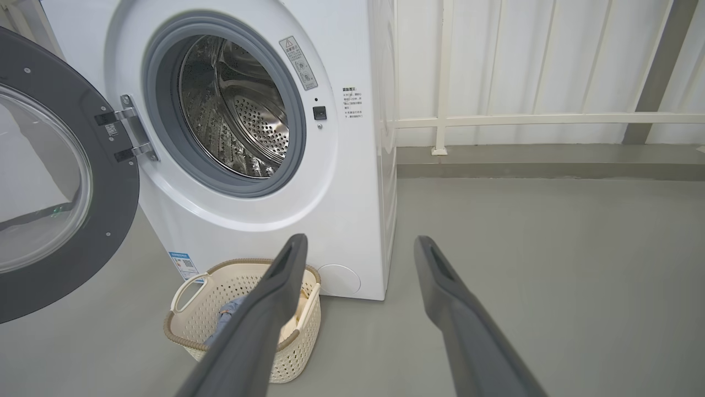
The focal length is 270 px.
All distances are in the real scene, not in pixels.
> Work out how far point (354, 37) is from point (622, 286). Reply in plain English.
As the crow flies, point (354, 37) to point (622, 286) is 79.5 centimeters.
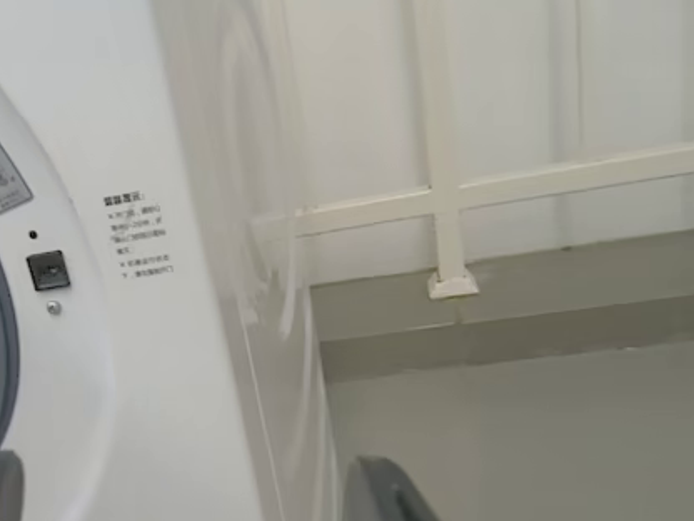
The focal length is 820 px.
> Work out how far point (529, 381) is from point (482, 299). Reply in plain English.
As the crow flies, point (529, 381) to point (482, 299) is 14.5 centimeters.
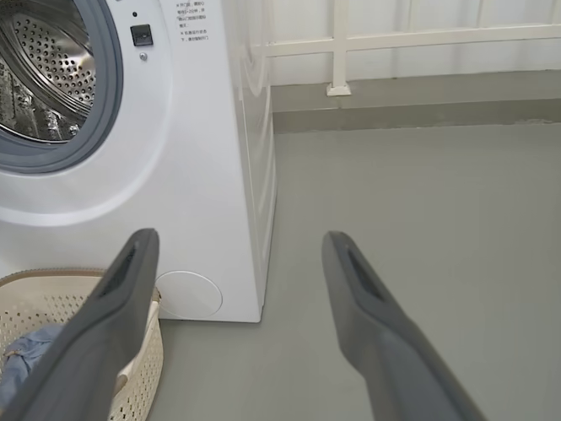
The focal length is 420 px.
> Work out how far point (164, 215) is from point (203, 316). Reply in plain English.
As the crow flies, point (164, 215) to point (203, 316) is 19.2 centimeters.
